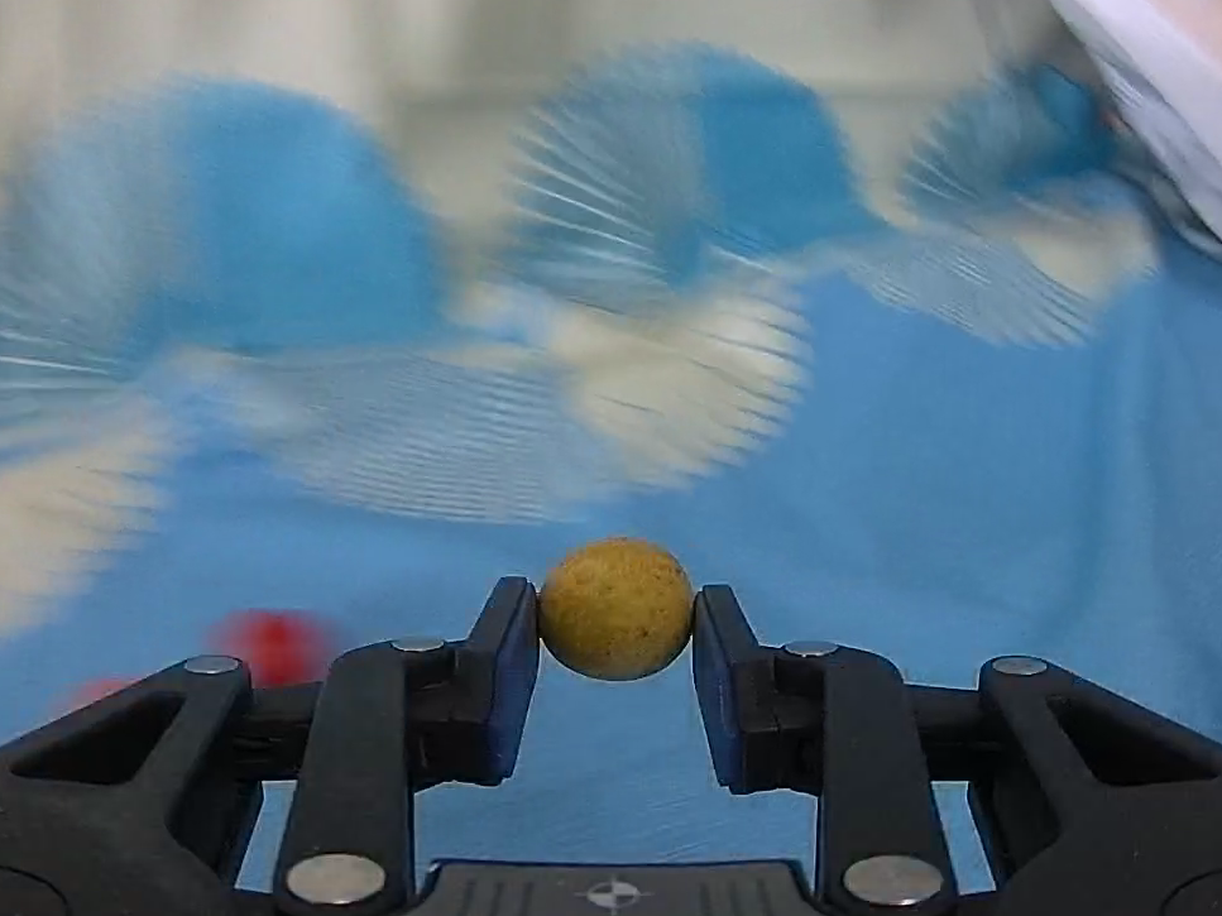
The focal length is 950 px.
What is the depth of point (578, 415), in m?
0.380
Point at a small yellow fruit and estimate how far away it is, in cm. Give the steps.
Pixel: (616, 599)
Edges: (609, 680), (621, 538)
Size in pixels = √((621 − 609)² + (680 − 538)²) = 143 px
Real size ≈ 1.9 cm
Distance = focal length × real size / size in pixels = 950 × 1.9 / 143 = 12.6 cm
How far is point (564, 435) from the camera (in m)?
0.369
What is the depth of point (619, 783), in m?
0.227
